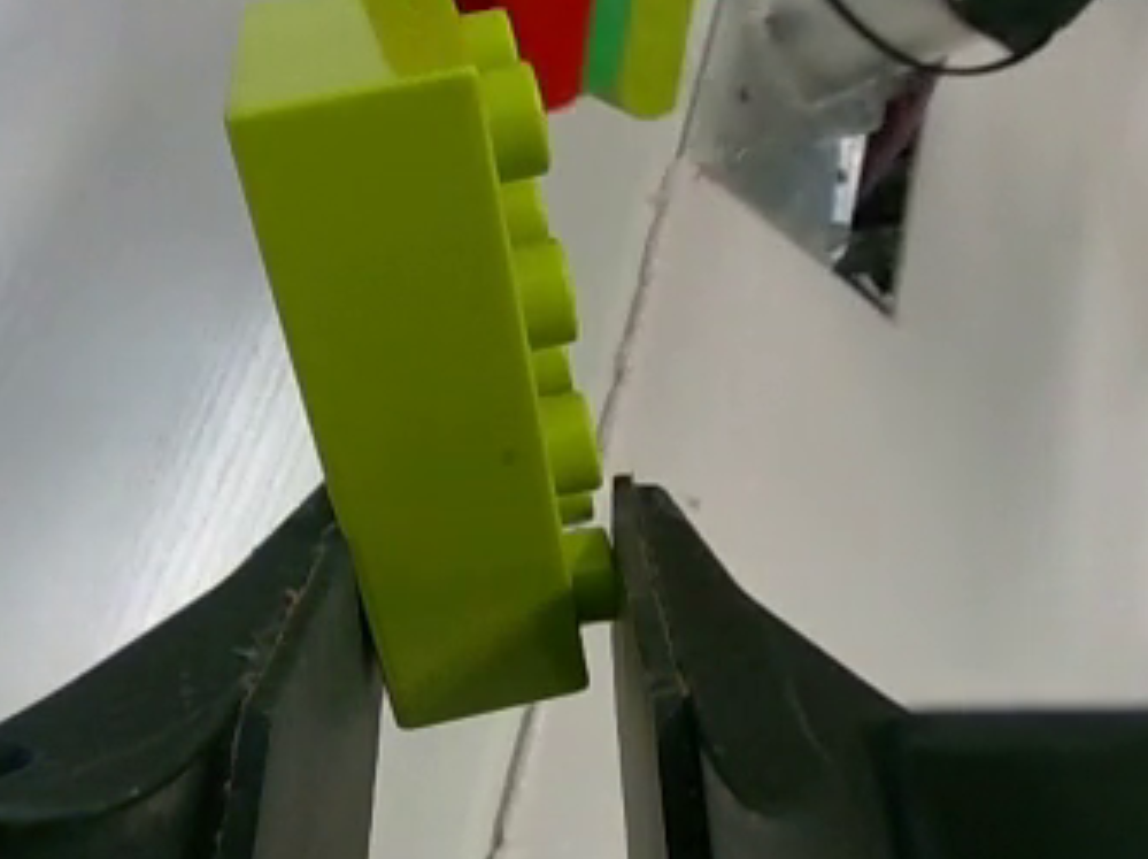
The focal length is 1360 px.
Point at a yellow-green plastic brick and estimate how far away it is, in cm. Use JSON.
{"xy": [384, 108], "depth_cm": 10.0}
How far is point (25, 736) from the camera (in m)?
0.080
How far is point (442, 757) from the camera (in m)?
0.390
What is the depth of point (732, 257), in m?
0.510
